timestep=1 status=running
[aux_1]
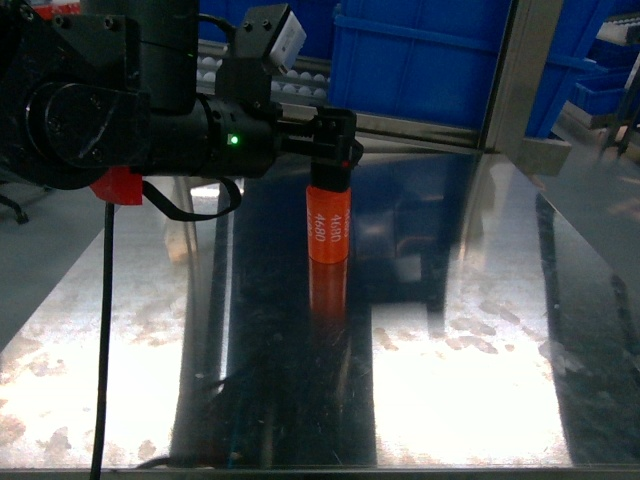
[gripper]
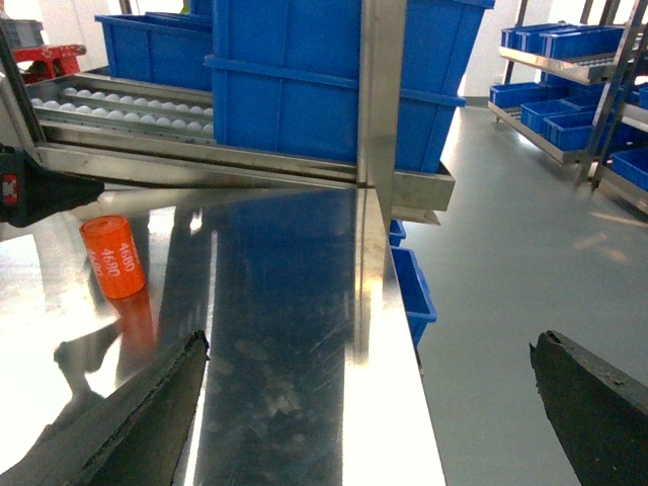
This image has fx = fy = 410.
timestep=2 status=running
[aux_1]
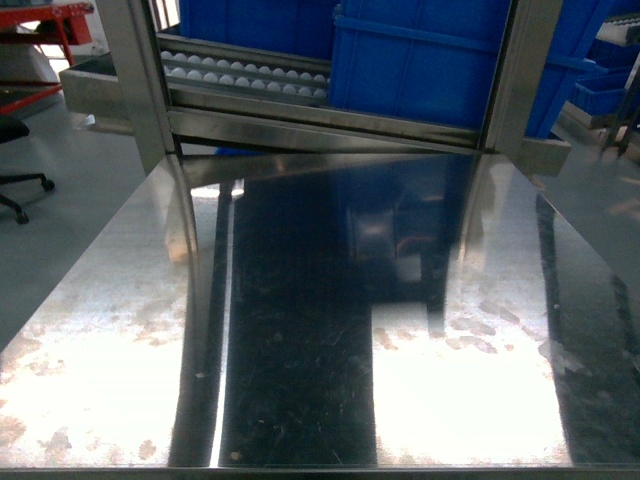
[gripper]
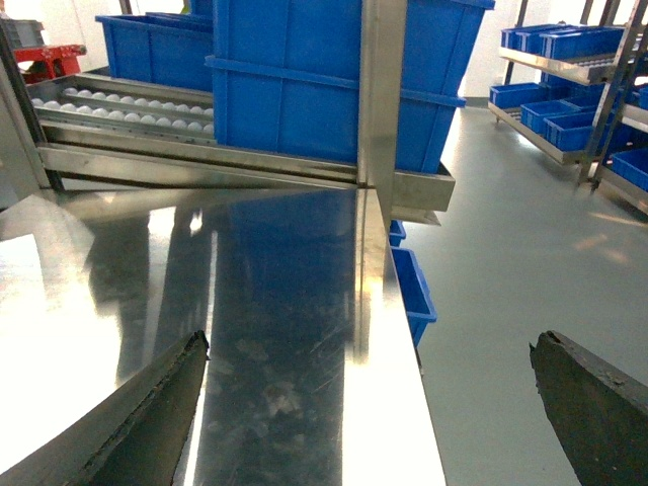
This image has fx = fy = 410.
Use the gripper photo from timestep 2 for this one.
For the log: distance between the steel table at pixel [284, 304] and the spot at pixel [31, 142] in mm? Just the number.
589

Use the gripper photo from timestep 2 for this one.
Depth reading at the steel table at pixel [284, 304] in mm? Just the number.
451

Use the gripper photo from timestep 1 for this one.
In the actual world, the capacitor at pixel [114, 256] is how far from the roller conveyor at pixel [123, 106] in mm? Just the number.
770

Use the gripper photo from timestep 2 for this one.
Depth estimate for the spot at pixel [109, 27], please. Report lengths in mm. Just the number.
1082

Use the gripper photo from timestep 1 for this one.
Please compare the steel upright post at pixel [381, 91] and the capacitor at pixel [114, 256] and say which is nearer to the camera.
capacitor

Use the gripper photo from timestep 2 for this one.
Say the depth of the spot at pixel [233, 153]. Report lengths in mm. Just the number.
762

